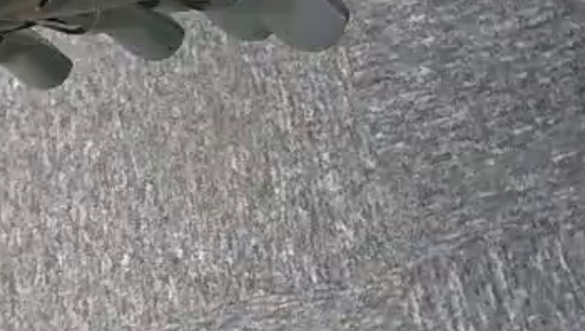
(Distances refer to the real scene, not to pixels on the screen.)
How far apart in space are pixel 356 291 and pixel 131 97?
330 millimetres

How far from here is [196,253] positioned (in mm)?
709

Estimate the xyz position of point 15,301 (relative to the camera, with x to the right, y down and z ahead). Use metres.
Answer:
(-0.304, 0.150, 0.743)

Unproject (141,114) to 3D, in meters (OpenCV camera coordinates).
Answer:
(-0.168, -0.057, 0.780)

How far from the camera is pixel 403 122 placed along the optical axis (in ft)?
2.307

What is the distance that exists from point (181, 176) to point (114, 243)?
3.95 inches

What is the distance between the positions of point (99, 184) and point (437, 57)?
1.195 feet

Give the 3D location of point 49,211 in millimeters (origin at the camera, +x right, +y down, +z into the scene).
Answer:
(-273, 51, 772)

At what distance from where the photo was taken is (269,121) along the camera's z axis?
739 mm

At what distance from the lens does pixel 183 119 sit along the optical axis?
2.508ft

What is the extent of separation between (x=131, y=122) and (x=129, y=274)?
0.172m

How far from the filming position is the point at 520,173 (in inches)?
26.09

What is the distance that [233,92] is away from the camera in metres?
0.760

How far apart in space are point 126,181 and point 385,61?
0.289m

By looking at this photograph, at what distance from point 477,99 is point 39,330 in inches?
19.30

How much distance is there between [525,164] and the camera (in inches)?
26.15

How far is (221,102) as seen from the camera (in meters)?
0.761

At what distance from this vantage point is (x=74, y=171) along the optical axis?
78.0cm
